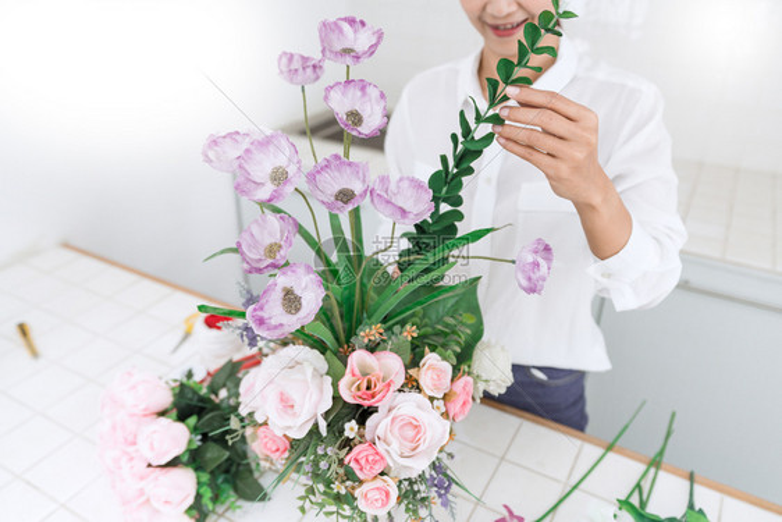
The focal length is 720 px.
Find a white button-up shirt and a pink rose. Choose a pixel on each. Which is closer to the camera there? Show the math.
White button-up shirt: at (547, 212), depth ≈ 104.7 cm
Pink rose: at (288, 391), depth ≈ 73.0 cm
Comparison: 73.0 < 104.7
Closer: pink rose
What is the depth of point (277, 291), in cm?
63.3
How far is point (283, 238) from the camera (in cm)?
65.5
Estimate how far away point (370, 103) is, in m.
0.645
